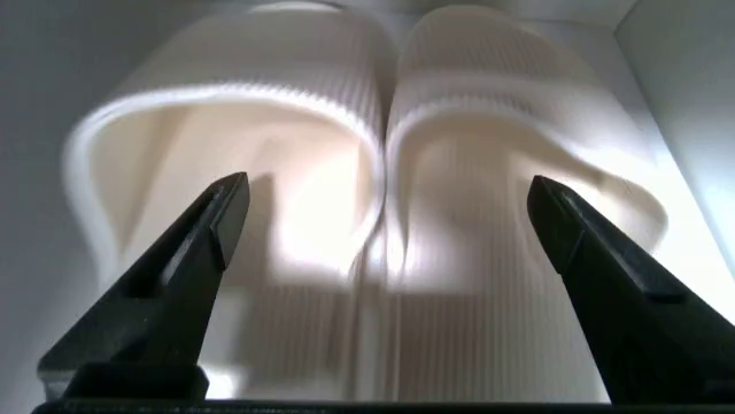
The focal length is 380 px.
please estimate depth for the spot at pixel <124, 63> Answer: 0.198 meters
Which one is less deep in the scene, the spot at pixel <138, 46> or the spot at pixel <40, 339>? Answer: the spot at pixel <40, 339>
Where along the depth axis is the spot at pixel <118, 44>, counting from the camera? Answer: 0.202 meters
